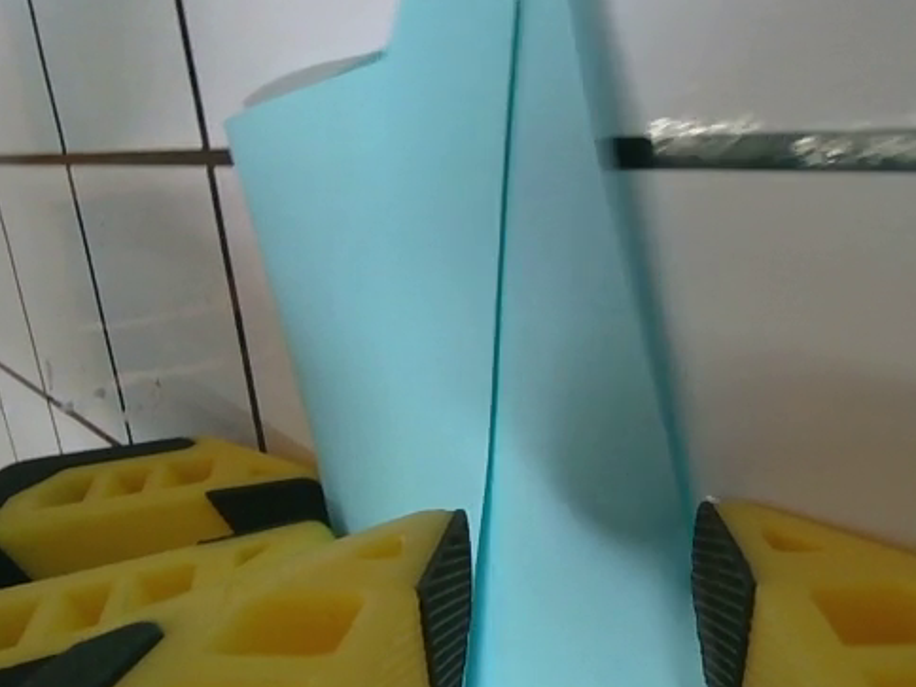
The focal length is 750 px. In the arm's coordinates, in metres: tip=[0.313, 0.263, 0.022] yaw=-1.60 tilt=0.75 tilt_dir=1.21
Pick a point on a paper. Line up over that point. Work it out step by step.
Paper: at (368, 167)
Spot straight below the gripper: (634, 510)
Offset right in the image ≈ -0.051 m
Offset up in the image ≈ 0.044 m
Image right, in the arm's axes = (cos(yaw), sin(yaw)) = (cos(-1.60), sin(-1.60)) = (-0.029, -1.000)
Image up, in the arm's axes = (-sin(yaw), cos(yaw)) = (1.000, -0.029)
Move = offset right × image right + offset up × image up = -0.051 × (-0.029, -1.000) + 0.044 × (1.000, -0.029) = (0.045, 0.050) m
Goal = tip + move = (0.313, 0.263) + (0.045, 0.050) = (0.358, 0.313) m
Distance to move = √(0.045² + 0.050²) = 0.067 m
Lined up before the move (within 0.02 m)? 0.067 ≥ 0.02, so no
